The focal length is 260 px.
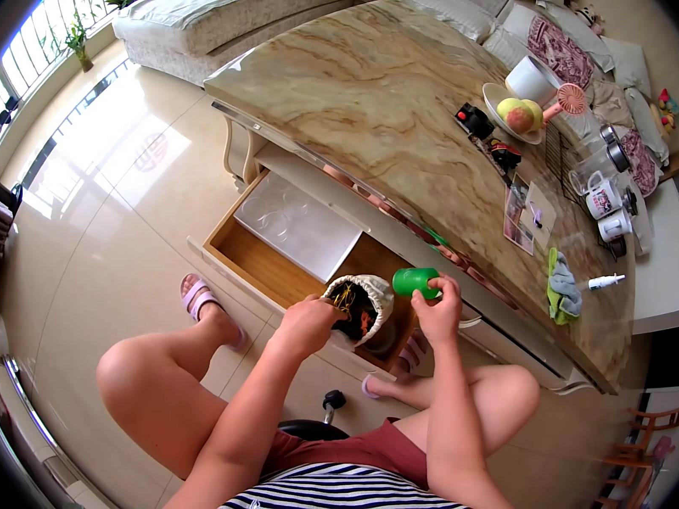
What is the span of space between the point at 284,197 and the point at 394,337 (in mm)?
405

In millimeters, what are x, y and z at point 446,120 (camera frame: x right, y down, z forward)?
(191, -244, 401)

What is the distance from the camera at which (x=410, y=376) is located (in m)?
0.59

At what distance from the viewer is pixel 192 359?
13.64 inches

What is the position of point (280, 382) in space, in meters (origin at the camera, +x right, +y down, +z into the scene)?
(-0.076, 0.163, 0.299)

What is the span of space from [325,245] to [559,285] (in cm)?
50.5

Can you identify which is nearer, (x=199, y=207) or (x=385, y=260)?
(x=385, y=260)

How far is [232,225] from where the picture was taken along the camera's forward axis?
0.56 metres

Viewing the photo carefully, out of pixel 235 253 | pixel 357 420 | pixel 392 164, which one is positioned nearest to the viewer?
pixel 392 164

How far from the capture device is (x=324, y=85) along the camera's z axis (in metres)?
0.37

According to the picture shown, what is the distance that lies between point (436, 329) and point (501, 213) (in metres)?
0.22

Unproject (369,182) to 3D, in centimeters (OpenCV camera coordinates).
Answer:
(4.2, -10.3, 36.2)

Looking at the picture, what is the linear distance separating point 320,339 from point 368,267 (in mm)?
291

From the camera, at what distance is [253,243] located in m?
0.59

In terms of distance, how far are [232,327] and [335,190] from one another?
425 mm

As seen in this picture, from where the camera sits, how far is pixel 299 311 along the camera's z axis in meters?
0.37

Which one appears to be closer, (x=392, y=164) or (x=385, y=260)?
(x=392, y=164)

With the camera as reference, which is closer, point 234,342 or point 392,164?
point 392,164

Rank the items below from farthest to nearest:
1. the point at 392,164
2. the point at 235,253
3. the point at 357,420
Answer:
the point at 357,420 → the point at 235,253 → the point at 392,164

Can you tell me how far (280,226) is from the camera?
1.908ft

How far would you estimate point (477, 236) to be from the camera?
34.9 cm

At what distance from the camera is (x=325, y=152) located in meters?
0.36

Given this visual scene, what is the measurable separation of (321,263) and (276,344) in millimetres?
301
